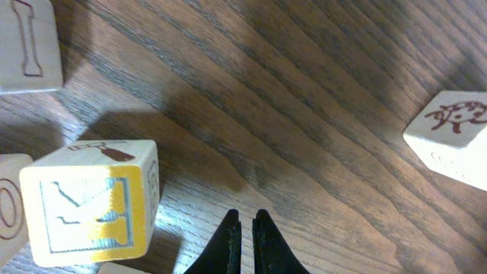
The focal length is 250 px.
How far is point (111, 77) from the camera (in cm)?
8.9
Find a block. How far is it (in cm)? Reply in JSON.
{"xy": [90, 185], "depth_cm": 6.7}
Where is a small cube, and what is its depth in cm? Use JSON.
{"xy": [445, 134], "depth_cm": 10.2}
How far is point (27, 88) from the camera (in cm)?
6.8
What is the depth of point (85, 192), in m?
0.07
